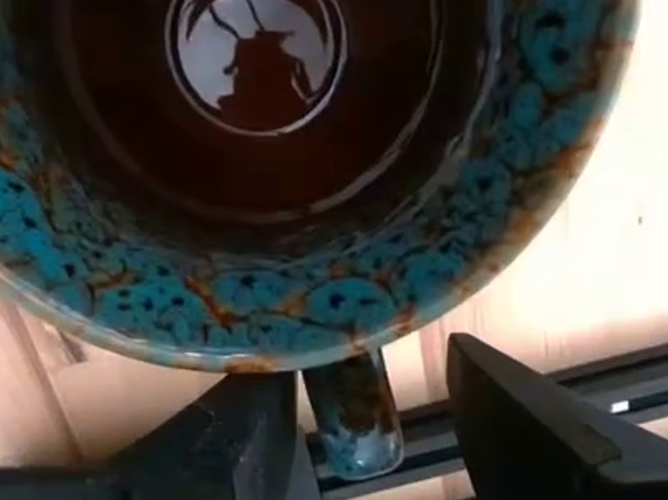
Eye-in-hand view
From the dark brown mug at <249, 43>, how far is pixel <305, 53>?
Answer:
~0.7 in
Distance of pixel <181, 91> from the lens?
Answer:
~6.2 in
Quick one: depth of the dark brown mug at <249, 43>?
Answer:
~6.3 in
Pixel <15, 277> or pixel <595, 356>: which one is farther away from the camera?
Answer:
Pixel <595, 356>
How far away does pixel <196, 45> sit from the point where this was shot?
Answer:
~6.2 in
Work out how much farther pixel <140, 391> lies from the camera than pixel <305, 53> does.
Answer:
~1.7 in
